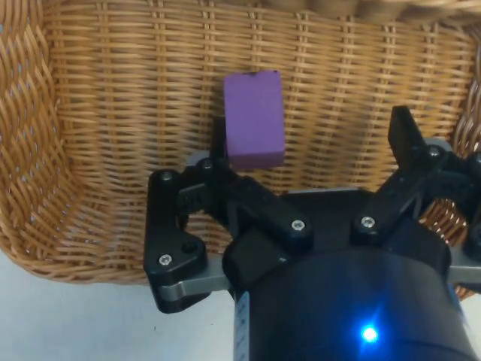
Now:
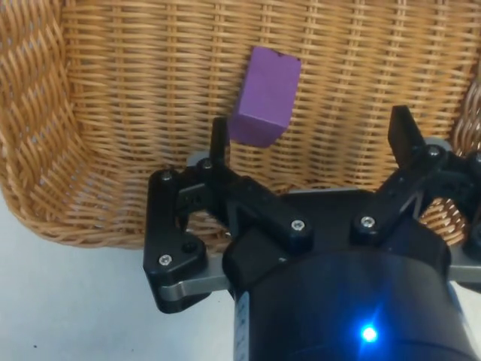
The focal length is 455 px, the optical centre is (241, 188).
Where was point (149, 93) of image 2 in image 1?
[139, 129]
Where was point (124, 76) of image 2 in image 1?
[114, 114]
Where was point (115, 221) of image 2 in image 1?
[106, 256]
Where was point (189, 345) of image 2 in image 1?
out of view
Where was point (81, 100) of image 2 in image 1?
[71, 136]
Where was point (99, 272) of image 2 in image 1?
[91, 298]
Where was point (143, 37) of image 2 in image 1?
[133, 77]
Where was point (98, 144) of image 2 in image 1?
[89, 178]
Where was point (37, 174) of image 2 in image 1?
[28, 211]
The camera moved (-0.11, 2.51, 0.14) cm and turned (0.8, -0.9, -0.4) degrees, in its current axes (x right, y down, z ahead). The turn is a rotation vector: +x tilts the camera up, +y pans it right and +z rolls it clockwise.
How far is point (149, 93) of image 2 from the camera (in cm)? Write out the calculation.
In image 1: (139, 129)
Lens distortion: small
Without the rotation = (139, 129) rotated by (-0.8, 0.9, 0.4) degrees = (147, 135)
Parallax in y = 135 - 93 = 42 px
Pixels from centre = 135 - 188 = -53 px
Depth = (focal length * move down - pixels from centre * move ahead) / parallax = (455 * 2.51 - (-53) * 0.14) / 42 = (1142.05 - (-7.42)) / 42 = 1149.47 / 42 = 27.4 cm
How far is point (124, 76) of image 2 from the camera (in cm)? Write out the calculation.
In image 1: (114, 114)
Lens distortion: small
Without the rotation = (114, 114) rotated by (-0.8, 0.9, 0.4) degrees = (122, 120)
Parallax in y = 120 - 76 = 44 px
Pixels from centre = 120 - 188 = -68 px
Depth = (focal length * move down - pixels from centre * move ahead) / parallax = (455 * 2.51 - (-68) * 0.14) / 44 = (1142.05 - (-9.52)) / 44 = 1151.57 / 44 = 26.2 cm
